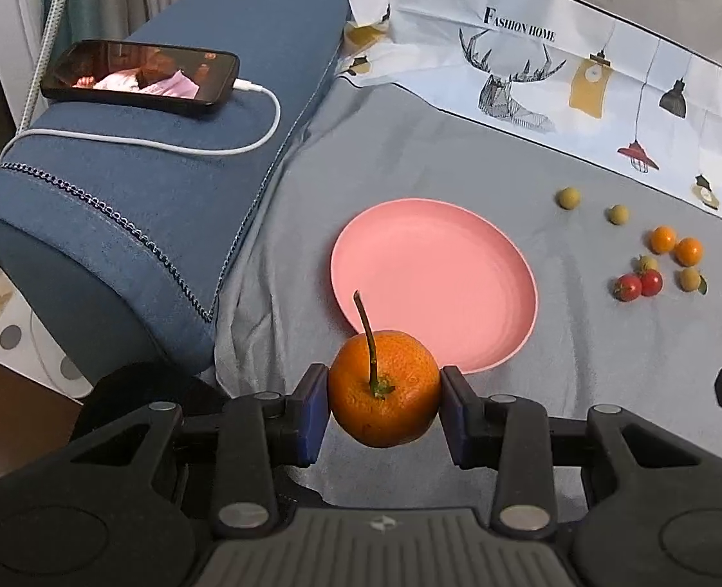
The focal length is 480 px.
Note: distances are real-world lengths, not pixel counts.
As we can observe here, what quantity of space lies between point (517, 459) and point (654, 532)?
2.9 cm

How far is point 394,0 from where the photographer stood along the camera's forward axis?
660mm

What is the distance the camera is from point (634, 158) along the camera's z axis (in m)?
0.651

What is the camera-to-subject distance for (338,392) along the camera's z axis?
0.132 metres

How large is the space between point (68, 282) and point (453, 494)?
0.321 m

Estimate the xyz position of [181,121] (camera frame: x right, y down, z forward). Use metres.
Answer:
(-0.138, -0.127, 0.328)

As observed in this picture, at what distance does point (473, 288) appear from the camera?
46.2 cm

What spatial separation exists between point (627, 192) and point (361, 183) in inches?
15.45

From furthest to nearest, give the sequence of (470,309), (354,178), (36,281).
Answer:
(354,178) → (470,309) → (36,281)

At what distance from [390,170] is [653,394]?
0.388 metres

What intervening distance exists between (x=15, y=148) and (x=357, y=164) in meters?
0.365

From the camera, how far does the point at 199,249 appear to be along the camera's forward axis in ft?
1.108

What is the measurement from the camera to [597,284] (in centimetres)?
49.7

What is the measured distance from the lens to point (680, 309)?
19.33 inches

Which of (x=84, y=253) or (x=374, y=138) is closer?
(x=84, y=253)

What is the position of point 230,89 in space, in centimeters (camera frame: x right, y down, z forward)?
(-10.3, -15.7, 33.9)

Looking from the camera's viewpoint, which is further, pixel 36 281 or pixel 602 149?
pixel 602 149

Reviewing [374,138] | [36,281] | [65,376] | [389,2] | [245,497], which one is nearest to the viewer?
[245,497]

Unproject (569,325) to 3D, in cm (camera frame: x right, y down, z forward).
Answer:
(21.4, 3.5, 46.0)

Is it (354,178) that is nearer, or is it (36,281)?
(36,281)

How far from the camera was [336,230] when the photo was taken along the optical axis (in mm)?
475

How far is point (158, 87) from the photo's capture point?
12.57 inches

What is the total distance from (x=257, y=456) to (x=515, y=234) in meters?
0.498
